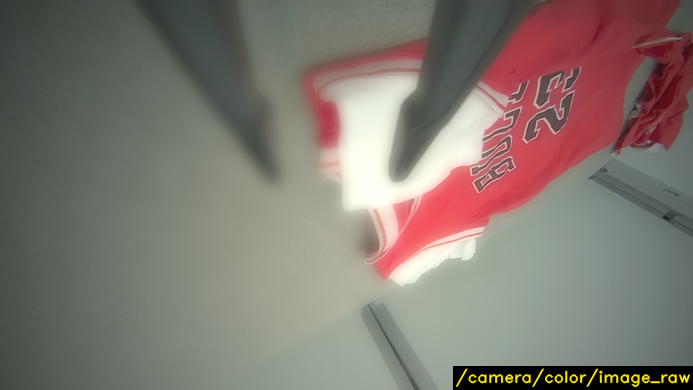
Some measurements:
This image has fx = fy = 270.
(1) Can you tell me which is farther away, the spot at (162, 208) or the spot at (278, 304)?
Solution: the spot at (278, 304)
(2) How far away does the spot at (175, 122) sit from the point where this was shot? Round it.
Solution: around 15 cm
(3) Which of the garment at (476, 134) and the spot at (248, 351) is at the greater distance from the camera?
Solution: the spot at (248, 351)
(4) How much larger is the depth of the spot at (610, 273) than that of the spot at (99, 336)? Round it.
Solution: around 52 cm
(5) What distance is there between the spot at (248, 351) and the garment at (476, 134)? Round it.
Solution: around 35 cm
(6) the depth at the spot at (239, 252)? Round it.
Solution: around 22 cm
